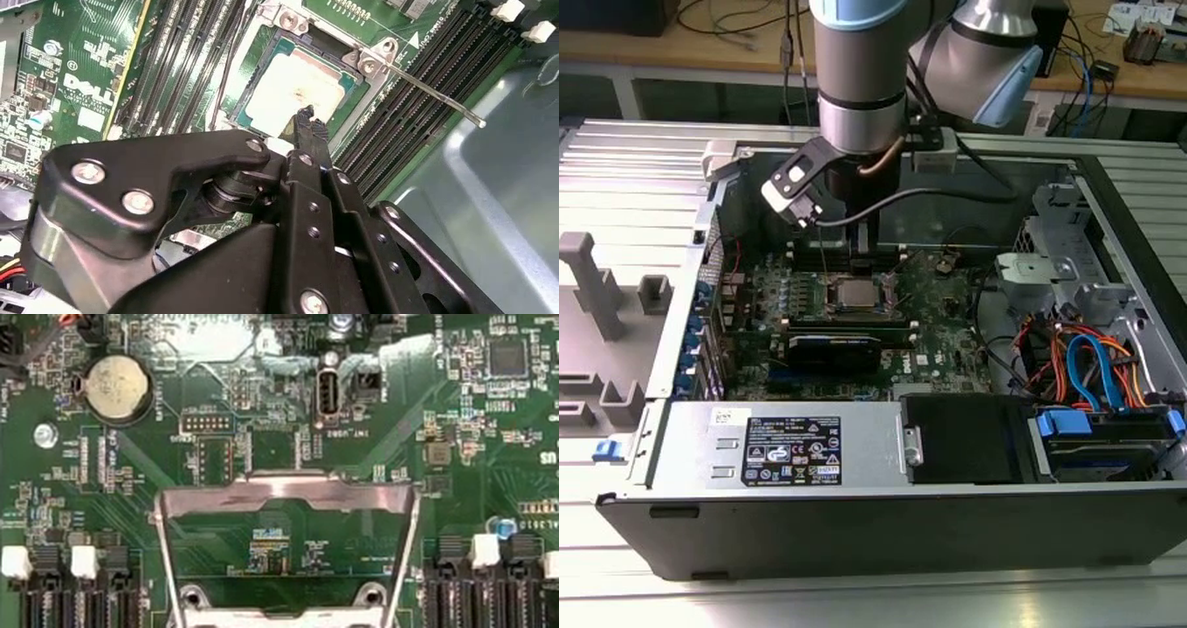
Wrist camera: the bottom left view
(1) Estimate the coin battery located at 117,388's real width, not how big it looks in the image. A rough figure will do. Reply in plain English.
Solution: Roughly 2 centimetres.
(2) Could you estimate how far the coin battery located at 117,388 is from the camera? A rough figure will do. Reply in plain English.
Solution: Approximately 20 centimetres.
